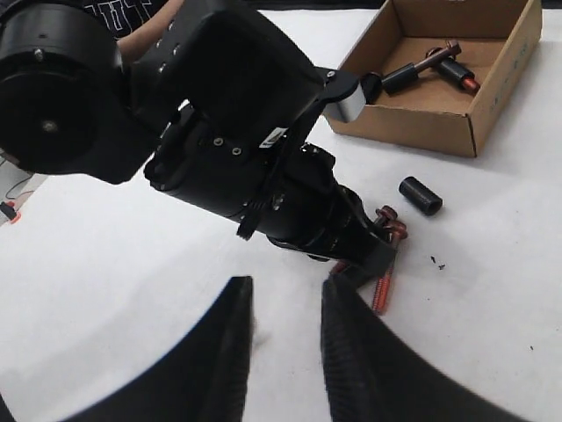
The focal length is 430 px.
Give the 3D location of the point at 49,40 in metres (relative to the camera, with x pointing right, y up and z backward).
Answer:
(-0.100, 0.065, -0.185)

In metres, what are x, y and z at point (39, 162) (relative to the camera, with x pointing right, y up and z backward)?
(-0.115, 0.014, -0.205)

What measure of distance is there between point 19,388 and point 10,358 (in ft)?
0.158

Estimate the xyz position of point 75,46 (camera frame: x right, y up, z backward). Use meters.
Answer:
(-0.091, 0.064, -0.190)

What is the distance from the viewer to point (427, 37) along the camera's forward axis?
1.573 ft

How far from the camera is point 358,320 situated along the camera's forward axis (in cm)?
9.0

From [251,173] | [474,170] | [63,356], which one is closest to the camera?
[251,173]

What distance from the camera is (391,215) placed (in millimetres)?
353

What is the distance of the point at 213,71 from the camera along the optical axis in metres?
0.190

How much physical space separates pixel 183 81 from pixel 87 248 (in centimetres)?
40.8

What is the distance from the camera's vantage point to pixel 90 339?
17.33 inches

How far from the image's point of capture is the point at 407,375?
0.071m

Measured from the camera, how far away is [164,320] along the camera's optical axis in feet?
1.352

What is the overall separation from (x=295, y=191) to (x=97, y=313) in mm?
312

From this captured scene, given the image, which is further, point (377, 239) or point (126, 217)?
point (126, 217)

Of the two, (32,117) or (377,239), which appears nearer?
(32,117)

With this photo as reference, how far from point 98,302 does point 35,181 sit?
327 millimetres

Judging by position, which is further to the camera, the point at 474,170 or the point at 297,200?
the point at 474,170

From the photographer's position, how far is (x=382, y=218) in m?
0.354

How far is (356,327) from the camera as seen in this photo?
0.286 feet

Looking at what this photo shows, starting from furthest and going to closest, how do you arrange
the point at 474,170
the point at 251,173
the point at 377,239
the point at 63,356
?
the point at 63,356 > the point at 474,170 > the point at 377,239 > the point at 251,173

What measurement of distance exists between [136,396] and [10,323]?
1.812 ft

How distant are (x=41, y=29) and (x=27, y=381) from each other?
400 millimetres
